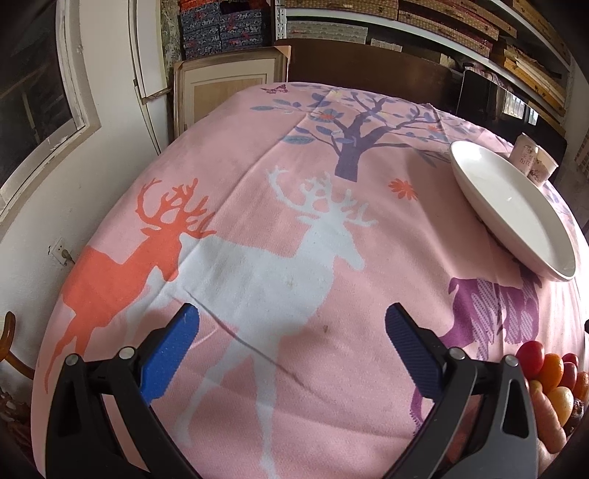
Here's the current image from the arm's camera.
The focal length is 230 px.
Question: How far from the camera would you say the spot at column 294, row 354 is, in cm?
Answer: It's about 11.8 cm away.

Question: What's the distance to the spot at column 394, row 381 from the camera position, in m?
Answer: About 0.105 m from the camera.

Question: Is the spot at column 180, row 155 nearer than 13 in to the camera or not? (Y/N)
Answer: Y

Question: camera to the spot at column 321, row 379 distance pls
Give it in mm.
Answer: Somewhere near 109 mm.

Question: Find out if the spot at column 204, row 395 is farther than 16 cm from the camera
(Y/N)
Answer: N

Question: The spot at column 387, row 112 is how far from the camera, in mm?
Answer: It's about 382 mm away.

